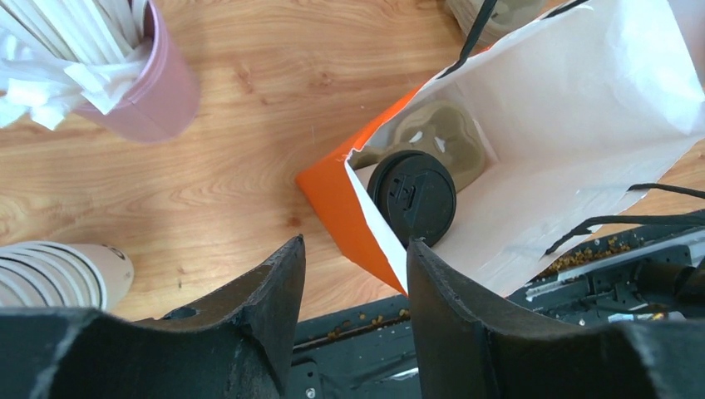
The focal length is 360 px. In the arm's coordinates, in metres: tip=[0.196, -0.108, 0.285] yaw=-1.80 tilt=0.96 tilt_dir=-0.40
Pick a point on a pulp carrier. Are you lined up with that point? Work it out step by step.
Pulp carrier: pixel (445, 137)
Going straight down, the gripper lands at: (297, 228)
Error right in the image: about 0.175 m
Error up in the image: about 0.113 m
Image right, in the arm's axes = (cos(yaw), sin(yaw)) = (cos(-1.80), sin(-1.80)) = (-0.227, -0.974)
Image up, in the arm's axes = (-sin(yaw), cos(yaw)) = (0.974, -0.227)
Move = error right * image right + error up * image up = 0.175 * (-0.227, -0.974) + 0.113 * (0.974, -0.227) = (0.070, -0.196) m
New position = tip + move = (0.196, -0.108) + (0.070, -0.196) = (0.266, -0.304) m
Length of the move = sqrt(0.070^2 + (-0.196)^2) = 0.208 m
Lined up (within 0.02 m)? 0.208 >= 0.02, so no
